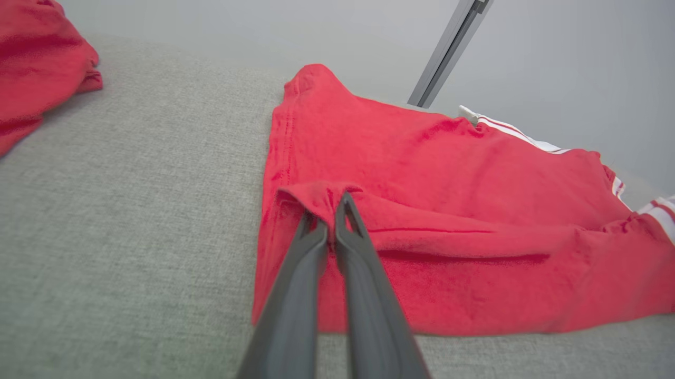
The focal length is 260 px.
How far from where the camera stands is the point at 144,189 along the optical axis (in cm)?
14.1

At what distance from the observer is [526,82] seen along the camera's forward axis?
607 millimetres

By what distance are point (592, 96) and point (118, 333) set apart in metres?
0.946

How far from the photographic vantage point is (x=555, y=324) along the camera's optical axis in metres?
0.146

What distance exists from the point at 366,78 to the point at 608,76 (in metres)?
0.586

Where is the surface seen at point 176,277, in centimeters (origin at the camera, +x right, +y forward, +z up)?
(-7.3, 11.6, -4.3)

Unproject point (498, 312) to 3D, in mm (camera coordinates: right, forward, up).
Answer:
(90, 142, -72)

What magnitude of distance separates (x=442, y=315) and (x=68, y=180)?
0.213m

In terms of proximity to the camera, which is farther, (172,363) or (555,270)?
(555,270)

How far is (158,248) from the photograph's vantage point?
0.122 m

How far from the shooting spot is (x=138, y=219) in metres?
0.129

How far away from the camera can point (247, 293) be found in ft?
0.389

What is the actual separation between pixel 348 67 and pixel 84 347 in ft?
1.980

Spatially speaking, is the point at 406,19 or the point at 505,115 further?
the point at 505,115

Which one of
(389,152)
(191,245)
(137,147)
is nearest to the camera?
(191,245)

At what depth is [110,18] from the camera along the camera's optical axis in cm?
51.4

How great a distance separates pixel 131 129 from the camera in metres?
0.170

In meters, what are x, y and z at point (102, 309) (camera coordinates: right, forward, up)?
(-0.096, 0.100, -0.051)

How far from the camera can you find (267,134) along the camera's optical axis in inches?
7.99

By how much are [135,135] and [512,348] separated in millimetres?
260

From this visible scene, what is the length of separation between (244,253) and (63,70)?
178 mm

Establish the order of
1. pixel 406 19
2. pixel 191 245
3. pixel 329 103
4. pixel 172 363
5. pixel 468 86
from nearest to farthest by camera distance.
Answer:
pixel 172 363 < pixel 191 245 < pixel 329 103 < pixel 406 19 < pixel 468 86

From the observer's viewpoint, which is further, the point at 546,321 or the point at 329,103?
the point at 329,103
